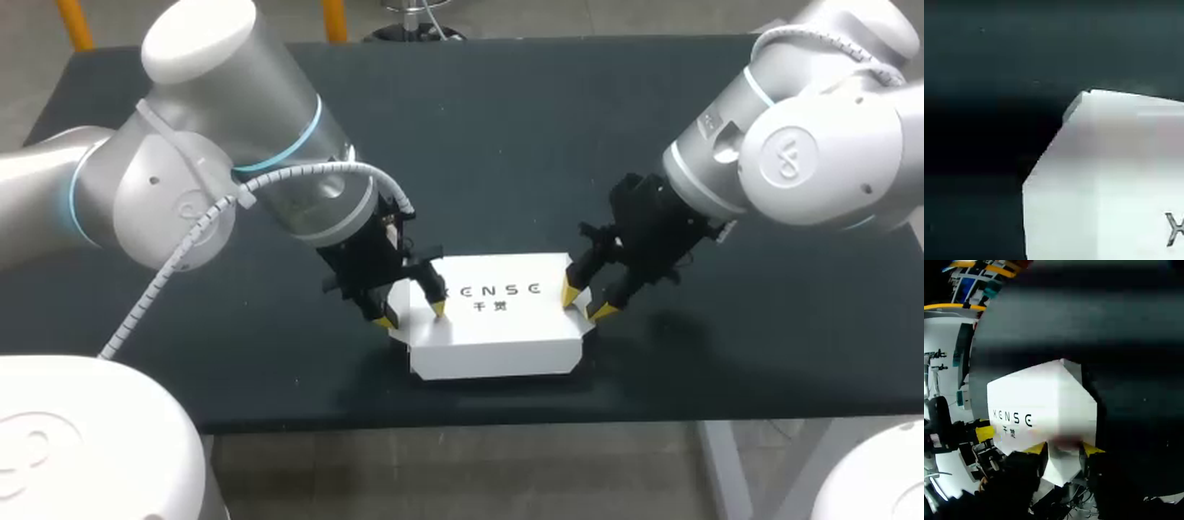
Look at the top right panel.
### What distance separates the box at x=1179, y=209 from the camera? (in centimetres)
10.1 cm

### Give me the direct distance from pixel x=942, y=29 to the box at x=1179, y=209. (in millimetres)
176 mm

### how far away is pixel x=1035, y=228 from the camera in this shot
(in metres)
0.125 m

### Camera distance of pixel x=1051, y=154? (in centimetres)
12.2 cm

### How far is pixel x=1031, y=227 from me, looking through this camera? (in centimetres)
12.8 cm

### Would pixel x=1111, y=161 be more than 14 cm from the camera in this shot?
Nope

